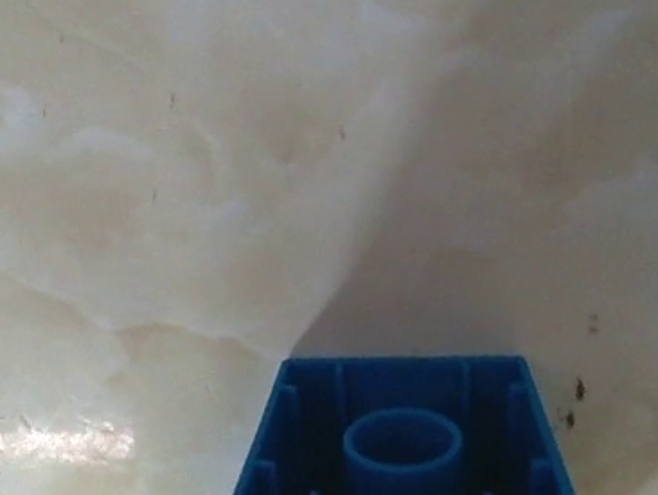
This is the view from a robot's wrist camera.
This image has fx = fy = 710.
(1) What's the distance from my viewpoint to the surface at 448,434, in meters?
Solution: 0.08
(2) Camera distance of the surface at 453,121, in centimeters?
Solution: 8
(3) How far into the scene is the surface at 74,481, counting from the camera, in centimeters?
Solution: 10
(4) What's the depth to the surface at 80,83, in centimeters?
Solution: 9
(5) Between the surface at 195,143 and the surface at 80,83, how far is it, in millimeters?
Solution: 15
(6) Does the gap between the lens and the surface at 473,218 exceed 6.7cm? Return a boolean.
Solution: true
